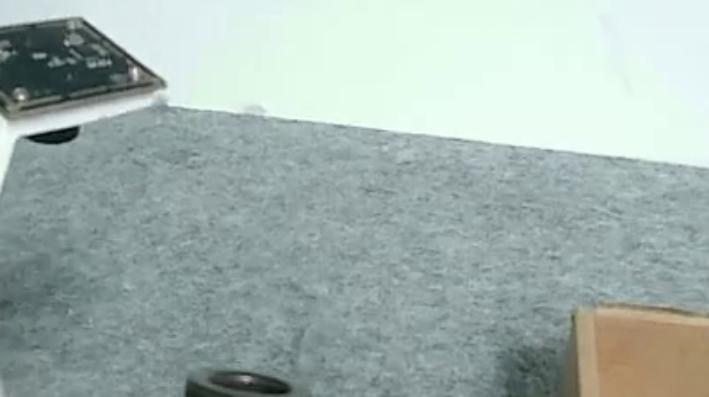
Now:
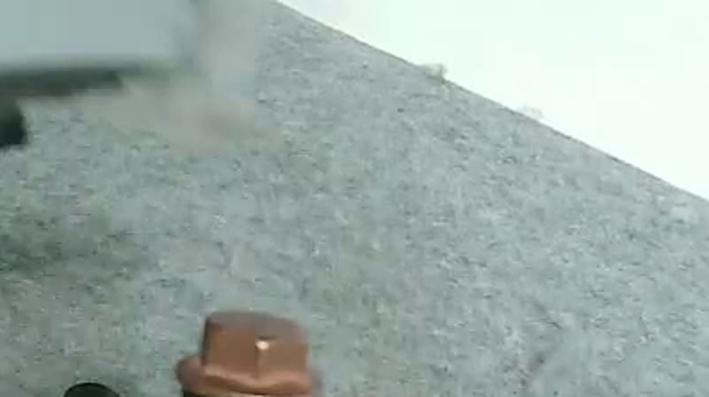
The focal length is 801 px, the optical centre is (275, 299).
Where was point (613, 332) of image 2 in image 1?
[367, 284]
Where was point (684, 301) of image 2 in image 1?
[425, 233]
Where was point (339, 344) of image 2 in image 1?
[108, 393]
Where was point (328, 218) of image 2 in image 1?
[77, 276]
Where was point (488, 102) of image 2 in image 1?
[214, 114]
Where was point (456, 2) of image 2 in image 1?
[148, 34]
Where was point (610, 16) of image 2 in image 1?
[281, 4]
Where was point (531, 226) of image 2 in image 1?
[274, 215]
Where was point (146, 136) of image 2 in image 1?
out of view
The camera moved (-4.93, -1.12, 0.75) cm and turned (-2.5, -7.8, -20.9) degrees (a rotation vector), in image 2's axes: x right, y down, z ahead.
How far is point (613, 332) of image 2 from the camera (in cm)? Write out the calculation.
Match in image 1: (367, 284)
Lens distortion: small
With the camera's turn undone = (367, 284) rotated by (2.5, 7.8, 20.9) degrees = (483, 304)
Parallax in x = 483 - 613 = -130 px
Pixels from centre = 483 - 275 = 208 px
Depth = (focal length * move right - pixels from centre * move ahead) / parallax = (801 * (-4.93) - 208 * 0.75) / (-130) = (-3948.93 - 156) / (-130) = -4104.93 / (-130) = 31.6 cm
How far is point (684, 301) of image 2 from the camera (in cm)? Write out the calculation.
Match in image 1: (425, 233)
Lens distortion: small
With the camera's turn undone = (425, 233) rotated by (2.5, 7.8, 20.9) degrees = (561, 276)
Parallax in x = 561 - 684 = -123 px
Pixels from centre = 561 - 275 = 286 px
Depth = (focal length * move right - pixels from centre * move ahead) / parallax = (801 * (-4.93) - 286 * 0.75) / (-123) = (-3948.93 - 214.5) / (-123) = -4163.43 / (-123) = 33.8 cm
